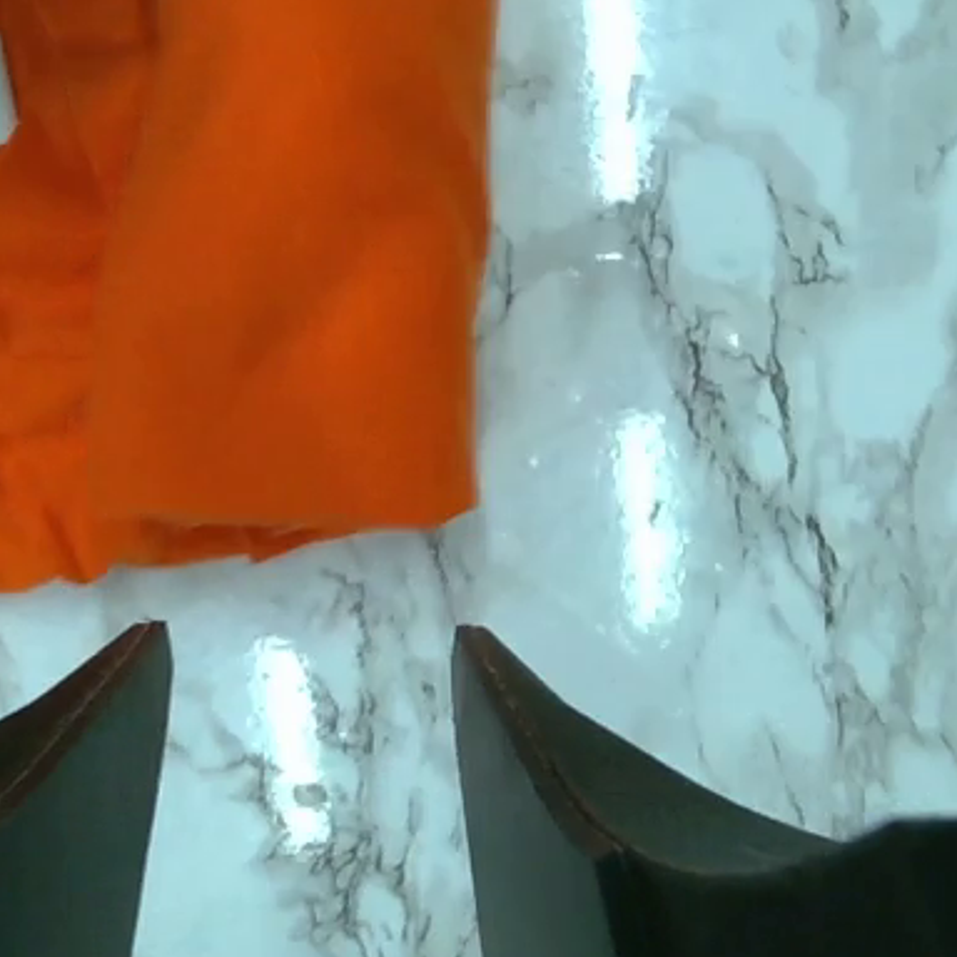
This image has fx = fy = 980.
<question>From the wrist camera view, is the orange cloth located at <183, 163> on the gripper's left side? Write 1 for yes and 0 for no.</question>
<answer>1</answer>
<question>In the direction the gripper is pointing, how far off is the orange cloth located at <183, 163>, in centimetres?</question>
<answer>10.9</answer>
